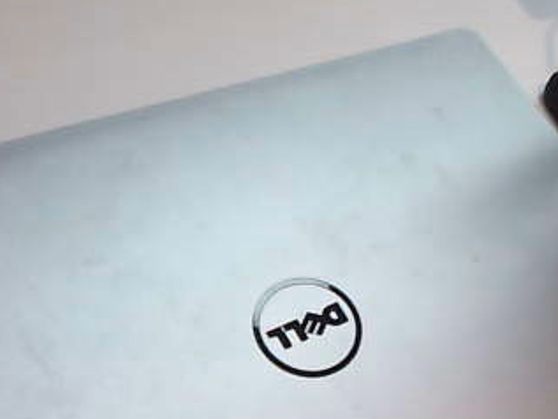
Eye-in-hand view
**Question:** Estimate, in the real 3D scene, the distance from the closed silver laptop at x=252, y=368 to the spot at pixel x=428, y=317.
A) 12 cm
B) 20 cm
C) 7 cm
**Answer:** C) 7 cm

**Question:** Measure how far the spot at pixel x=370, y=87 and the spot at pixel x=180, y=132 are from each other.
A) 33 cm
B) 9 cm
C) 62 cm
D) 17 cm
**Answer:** B) 9 cm

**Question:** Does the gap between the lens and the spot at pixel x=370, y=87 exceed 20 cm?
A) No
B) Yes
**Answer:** B) Yes

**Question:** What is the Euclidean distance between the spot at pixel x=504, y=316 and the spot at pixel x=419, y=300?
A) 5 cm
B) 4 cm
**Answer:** B) 4 cm

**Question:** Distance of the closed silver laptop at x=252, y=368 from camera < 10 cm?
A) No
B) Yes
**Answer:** A) No

